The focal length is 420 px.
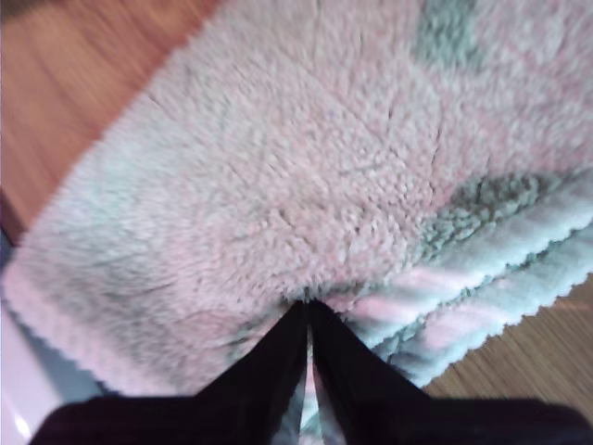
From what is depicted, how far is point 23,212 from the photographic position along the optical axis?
0.188 meters

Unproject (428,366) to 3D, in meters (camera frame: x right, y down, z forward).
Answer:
(0.037, 0.042, 0.124)

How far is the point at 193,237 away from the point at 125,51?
0.281 ft

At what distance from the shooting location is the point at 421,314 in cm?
12.2

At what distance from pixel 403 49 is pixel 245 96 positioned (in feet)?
0.174

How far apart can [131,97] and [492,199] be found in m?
0.140

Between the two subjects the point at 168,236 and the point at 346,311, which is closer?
the point at 346,311

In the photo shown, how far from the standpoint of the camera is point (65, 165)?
18.0cm

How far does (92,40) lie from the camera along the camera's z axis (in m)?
0.177

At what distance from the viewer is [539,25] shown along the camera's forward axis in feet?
0.385

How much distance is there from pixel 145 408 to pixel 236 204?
0.304 ft

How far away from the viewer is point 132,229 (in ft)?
0.494

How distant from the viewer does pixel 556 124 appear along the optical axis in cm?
11.5

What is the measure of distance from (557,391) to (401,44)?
0.112 meters

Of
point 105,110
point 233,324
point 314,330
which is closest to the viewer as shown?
point 314,330

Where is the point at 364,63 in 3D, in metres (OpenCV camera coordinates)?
(0.019, -0.050, 0.131)

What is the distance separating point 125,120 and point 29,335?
11.5cm

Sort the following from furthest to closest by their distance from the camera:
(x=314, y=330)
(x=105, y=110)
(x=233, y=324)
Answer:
(x=105, y=110) → (x=233, y=324) → (x=314, y=330)

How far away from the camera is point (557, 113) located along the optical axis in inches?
4.53

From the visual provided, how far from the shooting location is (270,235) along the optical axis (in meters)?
0.139

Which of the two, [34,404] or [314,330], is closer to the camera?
[314,330]

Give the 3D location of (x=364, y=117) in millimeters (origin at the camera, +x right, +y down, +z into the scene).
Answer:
(19, -33, 130)

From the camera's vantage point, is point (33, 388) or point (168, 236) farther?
point (33, 388)
